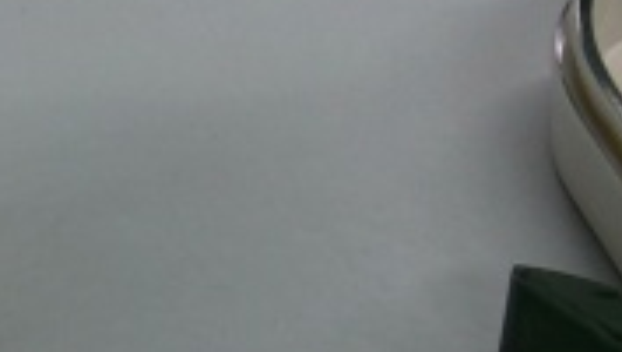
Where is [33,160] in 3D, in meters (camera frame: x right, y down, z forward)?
(-0.045, -0.003, 0.120)

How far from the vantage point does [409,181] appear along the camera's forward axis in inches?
5.11

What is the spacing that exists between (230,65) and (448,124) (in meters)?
0.04

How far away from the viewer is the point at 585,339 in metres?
0.08

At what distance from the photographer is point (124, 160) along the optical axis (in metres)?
0.12

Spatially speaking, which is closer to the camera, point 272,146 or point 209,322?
point 209,322

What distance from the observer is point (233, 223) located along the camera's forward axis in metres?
0.12

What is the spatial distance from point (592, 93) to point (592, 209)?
18 mm

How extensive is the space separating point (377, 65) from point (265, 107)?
23 millimetres

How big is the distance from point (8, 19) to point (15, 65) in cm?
1.2

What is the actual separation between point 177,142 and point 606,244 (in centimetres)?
6.6

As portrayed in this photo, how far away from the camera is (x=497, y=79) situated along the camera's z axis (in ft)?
0.48

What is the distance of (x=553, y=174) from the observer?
0.14 m

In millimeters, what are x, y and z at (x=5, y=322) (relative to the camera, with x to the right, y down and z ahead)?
(-44, 21, 103)

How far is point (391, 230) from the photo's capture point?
0.406 feet

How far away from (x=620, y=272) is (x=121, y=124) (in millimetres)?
80

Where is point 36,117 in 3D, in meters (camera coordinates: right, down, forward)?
(-0.046, -0.010, 0.125)

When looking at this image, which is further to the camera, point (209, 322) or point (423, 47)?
point (423, 47)

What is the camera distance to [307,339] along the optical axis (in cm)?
11.0

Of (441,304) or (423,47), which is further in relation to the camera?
(423,47)

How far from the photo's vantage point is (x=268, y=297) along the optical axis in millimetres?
113
